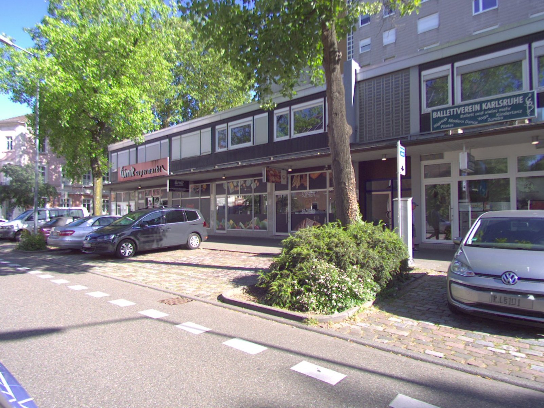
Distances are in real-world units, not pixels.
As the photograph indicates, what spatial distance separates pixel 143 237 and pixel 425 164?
420 inches

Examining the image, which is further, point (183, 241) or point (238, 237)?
point (238, 237)

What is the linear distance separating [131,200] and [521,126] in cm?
2511

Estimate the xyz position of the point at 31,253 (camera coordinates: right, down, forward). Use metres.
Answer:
(-9.71, 1.92, 13.53)

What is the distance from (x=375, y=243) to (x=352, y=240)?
0.43 meters

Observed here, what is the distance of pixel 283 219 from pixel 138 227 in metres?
7.25

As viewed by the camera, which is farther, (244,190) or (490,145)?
(244,190)

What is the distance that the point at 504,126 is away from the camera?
9.37m

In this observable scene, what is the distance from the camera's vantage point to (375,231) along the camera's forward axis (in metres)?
6.55

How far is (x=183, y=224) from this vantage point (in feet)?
44.4

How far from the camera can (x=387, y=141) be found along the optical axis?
13.6 metres

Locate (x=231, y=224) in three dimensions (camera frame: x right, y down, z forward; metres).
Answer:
(-2.35, 1.14, 19.36)

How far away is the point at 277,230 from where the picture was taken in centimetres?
1715

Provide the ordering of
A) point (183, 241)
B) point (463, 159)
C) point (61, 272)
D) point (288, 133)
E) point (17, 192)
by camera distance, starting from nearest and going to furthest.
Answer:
point (61, 272) → point (463, 159) → point (183, 241) → point (288, 133) → point (17, 192)

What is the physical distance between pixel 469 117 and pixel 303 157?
19.0ft

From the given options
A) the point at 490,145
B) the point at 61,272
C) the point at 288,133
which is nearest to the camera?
the point at 61,272

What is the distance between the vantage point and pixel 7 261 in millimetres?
11404

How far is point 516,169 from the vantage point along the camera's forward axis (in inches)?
432

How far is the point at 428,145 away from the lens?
36.2ft

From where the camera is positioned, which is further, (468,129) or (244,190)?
(244,190)

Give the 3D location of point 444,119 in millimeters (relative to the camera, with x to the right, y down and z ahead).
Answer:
(5302, -2530, 10488)

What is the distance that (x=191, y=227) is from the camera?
541 inches

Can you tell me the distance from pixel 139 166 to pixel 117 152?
27.9 feet
